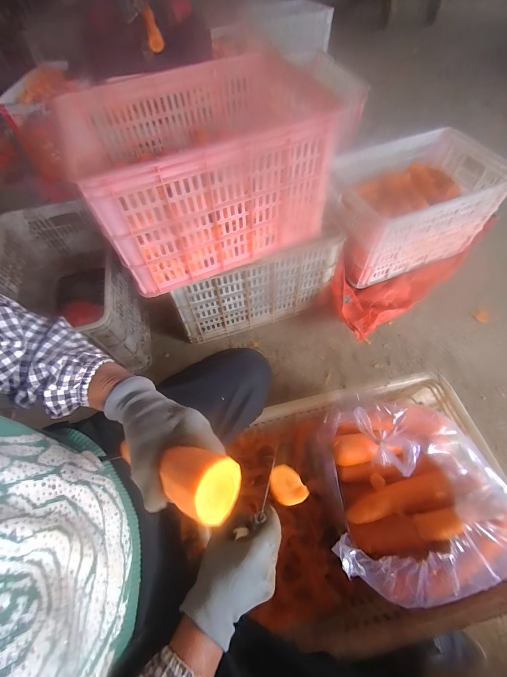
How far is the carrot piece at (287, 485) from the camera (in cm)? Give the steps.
Opposite edges: (274, 466), (299, 504)
Real size ≈ 5.1 cm
Size in the image = √((299 − 274)² + (504 − 466)²) = 45 px
Focal length ≈ 280 px
Distance = focal length × real size / size in the image = 280 × 5.1 / 45 = 31.7 cm
